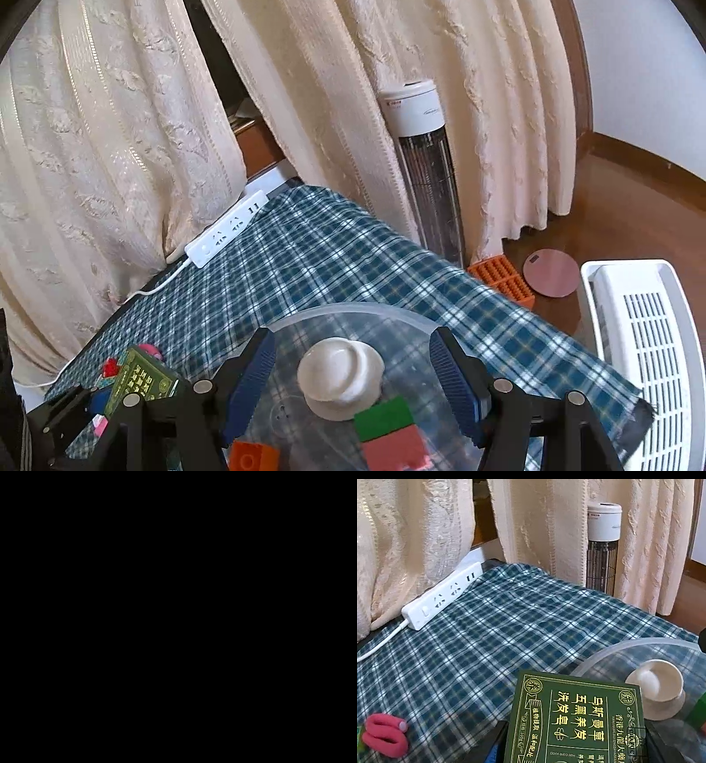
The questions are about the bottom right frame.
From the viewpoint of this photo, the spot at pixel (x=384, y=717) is 20.8 cm away.
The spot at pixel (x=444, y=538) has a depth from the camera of 33.3 cm.
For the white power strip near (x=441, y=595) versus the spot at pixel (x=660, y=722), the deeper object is the white power strip near (x=441, y=595).
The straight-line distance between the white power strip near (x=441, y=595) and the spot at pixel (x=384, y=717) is 23.8 cm.
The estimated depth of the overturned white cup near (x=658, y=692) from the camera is 17.2 cm.
